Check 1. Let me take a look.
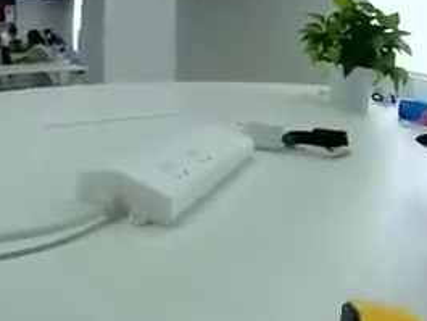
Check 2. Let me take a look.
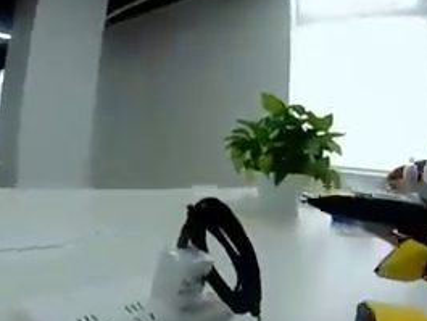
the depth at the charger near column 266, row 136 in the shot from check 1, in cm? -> It's 45.0 cm away.
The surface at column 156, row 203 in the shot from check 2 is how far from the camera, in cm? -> Around 100.3 cm.
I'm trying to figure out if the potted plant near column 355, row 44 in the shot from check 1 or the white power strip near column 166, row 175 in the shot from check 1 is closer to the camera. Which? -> Should be the white power strip.
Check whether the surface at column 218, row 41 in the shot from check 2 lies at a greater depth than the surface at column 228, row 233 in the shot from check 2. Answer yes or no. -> yes
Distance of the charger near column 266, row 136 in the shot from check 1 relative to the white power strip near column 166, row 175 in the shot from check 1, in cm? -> Around 21.2 cm.
